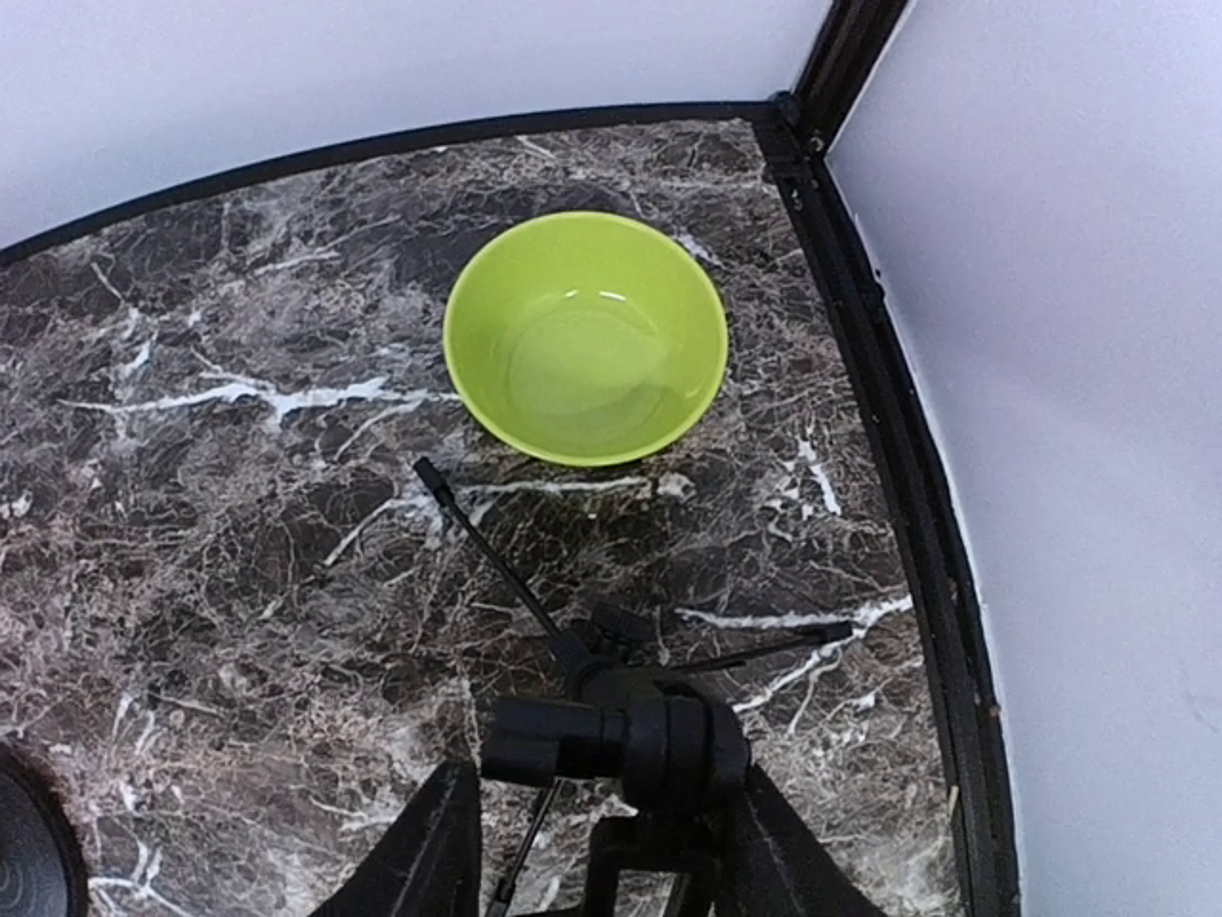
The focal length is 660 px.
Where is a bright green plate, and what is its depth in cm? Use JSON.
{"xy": [583, 335], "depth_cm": 29.5}
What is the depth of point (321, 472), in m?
0.281
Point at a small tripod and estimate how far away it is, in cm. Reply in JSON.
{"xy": [715, 822], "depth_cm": 8.4}
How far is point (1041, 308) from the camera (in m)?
0.262
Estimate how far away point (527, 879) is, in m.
0.238
